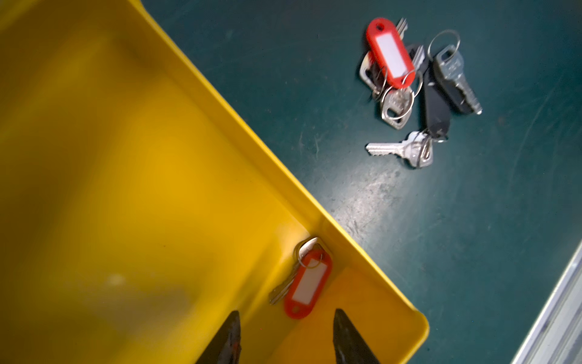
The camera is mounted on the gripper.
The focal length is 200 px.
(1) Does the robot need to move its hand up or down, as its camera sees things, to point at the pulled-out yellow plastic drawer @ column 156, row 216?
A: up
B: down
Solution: A
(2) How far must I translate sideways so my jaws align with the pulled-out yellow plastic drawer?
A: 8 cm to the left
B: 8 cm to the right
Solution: A
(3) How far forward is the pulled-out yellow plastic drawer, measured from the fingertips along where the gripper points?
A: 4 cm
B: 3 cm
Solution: A
